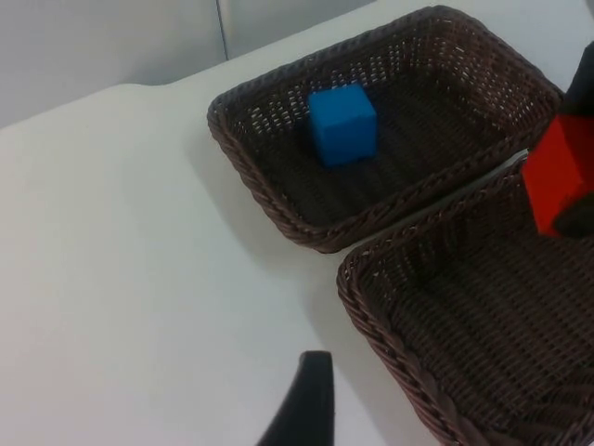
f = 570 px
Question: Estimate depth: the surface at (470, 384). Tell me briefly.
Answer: 42.8 cm, roughly.

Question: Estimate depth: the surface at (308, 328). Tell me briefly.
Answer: 47.0 cm, roughly.

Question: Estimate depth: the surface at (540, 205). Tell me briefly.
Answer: 33.5 cm, roughly.

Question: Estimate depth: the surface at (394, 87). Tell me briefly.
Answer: 60.1 cm, roughly.

